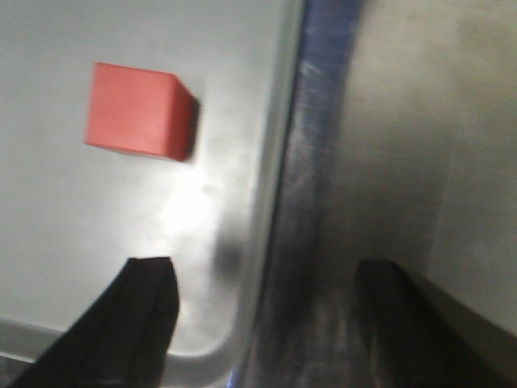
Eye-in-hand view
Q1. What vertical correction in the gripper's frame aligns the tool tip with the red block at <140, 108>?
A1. up by 39 millimetres

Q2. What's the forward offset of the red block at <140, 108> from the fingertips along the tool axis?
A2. 65 millimetres

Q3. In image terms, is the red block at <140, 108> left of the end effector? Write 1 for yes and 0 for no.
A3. 1

